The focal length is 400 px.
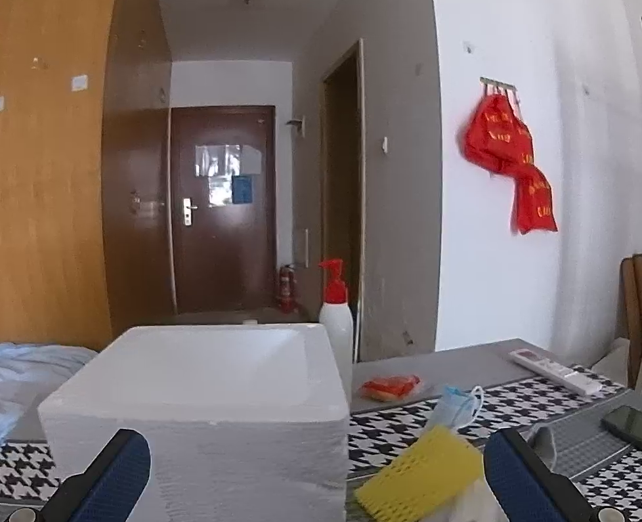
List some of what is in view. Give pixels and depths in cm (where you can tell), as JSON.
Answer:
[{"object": "yellow foam net", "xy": [421, 477]}, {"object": "blue face mask", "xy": [454, 405], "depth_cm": 37.1}, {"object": "white foam box", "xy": [208, 441], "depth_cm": 18.4}]

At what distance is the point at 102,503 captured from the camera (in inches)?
2.82

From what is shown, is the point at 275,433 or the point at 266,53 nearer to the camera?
the point at 275,433

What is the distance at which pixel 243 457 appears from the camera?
18.6 cm

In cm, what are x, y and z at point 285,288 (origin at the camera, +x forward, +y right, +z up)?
(391.9, -34.7, -26.7)

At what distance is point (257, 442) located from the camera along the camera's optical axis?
0.186 m

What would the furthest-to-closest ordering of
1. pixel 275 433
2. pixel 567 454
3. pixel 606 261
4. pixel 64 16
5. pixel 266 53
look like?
pixel 266 53 > pixel 606 261 > pixel 64 16 > pixel 567 454 > pixel 275 433

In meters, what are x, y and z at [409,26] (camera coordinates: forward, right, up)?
(1.636, 0.407, 1.109)

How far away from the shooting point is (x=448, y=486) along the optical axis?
0.299 m

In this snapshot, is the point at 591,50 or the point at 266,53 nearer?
the point at 591,50

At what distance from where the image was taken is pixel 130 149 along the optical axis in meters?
1.786

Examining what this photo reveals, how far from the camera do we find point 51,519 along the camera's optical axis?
5.7cm

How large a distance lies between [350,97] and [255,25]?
1083 millimetres

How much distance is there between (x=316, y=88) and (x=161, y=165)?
1408 millimetres

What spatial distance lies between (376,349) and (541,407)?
5.647ft

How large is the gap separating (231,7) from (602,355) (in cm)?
345.0

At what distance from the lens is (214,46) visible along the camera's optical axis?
330.0 centimetres

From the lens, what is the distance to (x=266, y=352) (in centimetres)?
28.5
